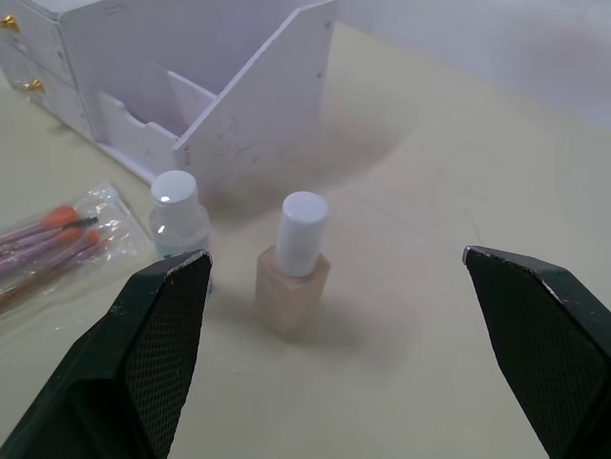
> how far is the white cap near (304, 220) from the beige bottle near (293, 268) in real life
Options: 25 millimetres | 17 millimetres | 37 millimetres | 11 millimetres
37 millimetres
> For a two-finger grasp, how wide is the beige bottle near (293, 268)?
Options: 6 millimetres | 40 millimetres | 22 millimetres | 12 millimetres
40 millimetres
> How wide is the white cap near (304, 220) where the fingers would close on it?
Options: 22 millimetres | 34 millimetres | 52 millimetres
22 millimetres
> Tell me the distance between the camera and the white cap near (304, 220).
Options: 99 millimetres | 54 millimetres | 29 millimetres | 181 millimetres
181 millimetres
